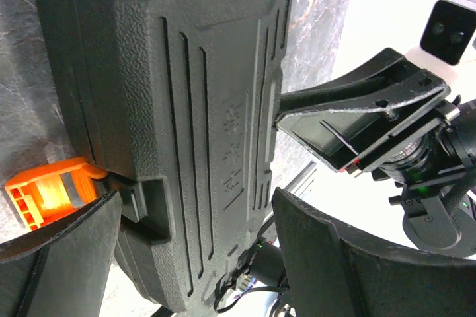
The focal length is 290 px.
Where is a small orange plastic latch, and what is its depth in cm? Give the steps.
Location: (36, 188)
Edges: (16, 207), (96, 167)
Size in the image = √((96 - 16)² + (207 - 167)²) = 89 px
Real size ≈ 4.5 cm
Distance from the camera = focal length · real size / size in the image = 290 · 4.5 / 89 = 14.7 cm
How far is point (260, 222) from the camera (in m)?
0.26
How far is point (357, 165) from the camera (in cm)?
24.9
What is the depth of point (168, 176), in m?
0.14
